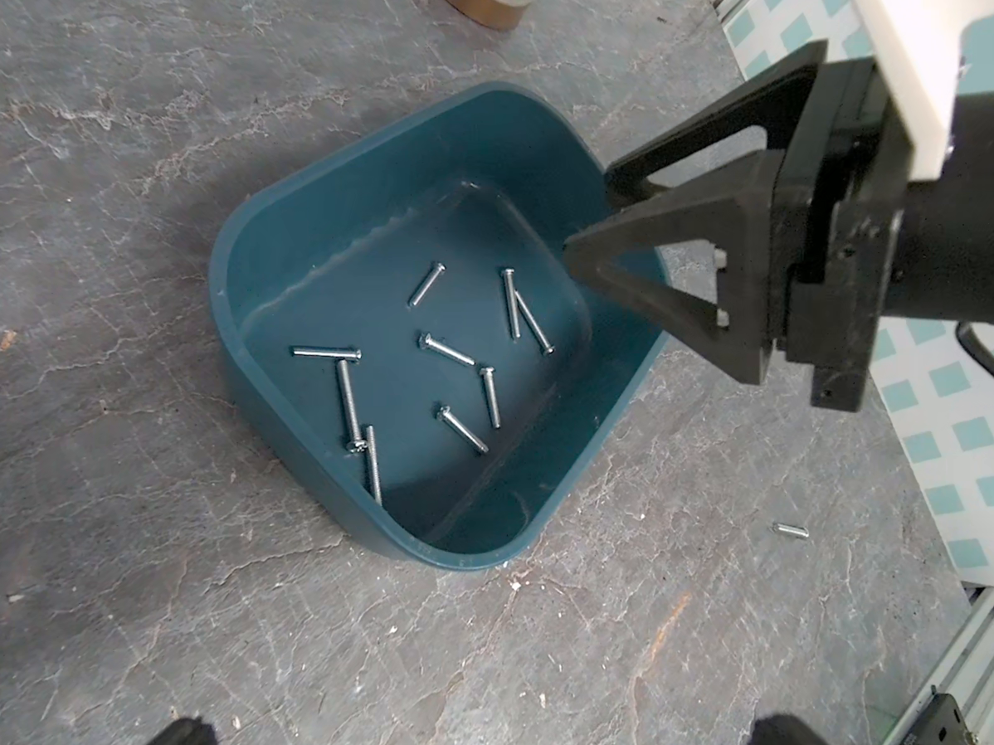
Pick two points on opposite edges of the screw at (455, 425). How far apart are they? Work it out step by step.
True size ~ 3.4 cm
Endpoints: (438, 407), (483, 453)
Size in the image = sqrt((483 - 438)**2 + (453 - 407)**2) = 64 px
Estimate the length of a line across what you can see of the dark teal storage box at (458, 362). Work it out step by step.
True size ~ 16.8 cm
Endpoints: (349, 148), (541, 526)
Size in the image = sqrt((541 - 349)**2 + (526 - 148)**2) = 424 px
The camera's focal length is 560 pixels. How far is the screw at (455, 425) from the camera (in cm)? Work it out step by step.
Depth = focal length * true size / size in the image = 560 * 3.4 / 64 = 29.8 cm
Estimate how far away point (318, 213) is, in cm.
24.5
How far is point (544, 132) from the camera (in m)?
0.324
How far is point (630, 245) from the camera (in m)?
0.187
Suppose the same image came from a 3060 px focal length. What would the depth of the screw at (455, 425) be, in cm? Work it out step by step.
Depth = focal length * true size / size in the image = 3060 * 3.4 / 64 = 162.6 cm
